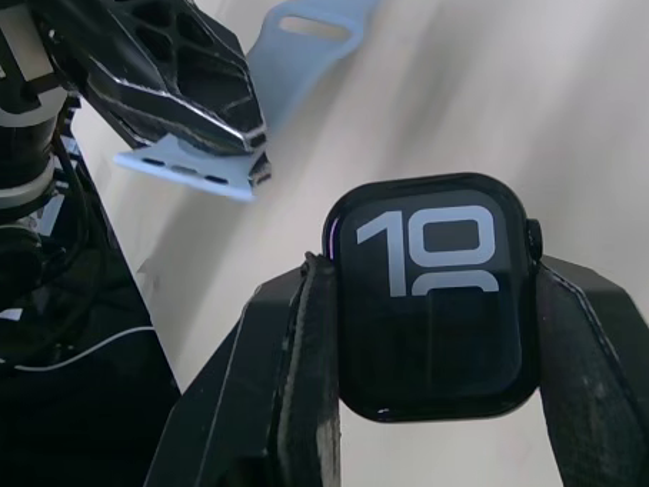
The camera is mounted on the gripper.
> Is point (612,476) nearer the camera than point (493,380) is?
Yes.
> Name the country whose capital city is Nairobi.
Kenya
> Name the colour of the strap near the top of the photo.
Pale blue
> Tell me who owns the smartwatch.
Can't tell from the photo
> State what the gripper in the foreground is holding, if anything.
It is holding a black smartwatch face between its two jaws.
